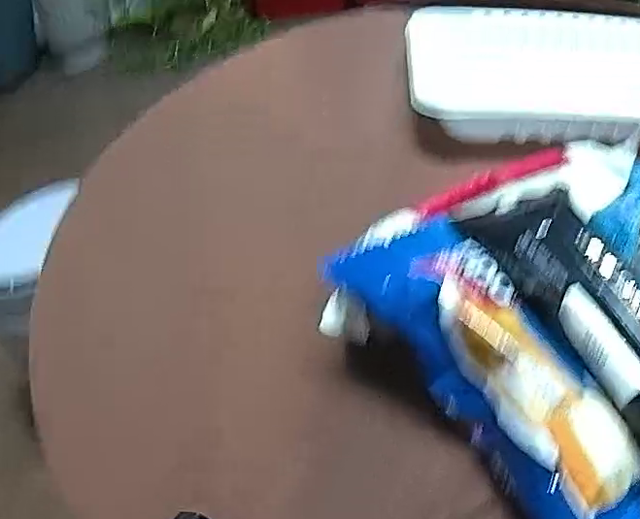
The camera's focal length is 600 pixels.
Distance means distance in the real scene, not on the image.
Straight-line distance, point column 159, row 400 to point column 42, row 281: 119 millimetres.
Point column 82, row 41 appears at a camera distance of 1805 millimetres.
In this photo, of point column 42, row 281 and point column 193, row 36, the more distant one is point column 193, row 36.
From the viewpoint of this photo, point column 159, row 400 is 214 millimetres away.
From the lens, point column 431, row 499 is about 168 millimetres away.
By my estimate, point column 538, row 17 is 407 millimetres from the camera.
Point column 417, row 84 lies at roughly 345 millimetres from the camera.
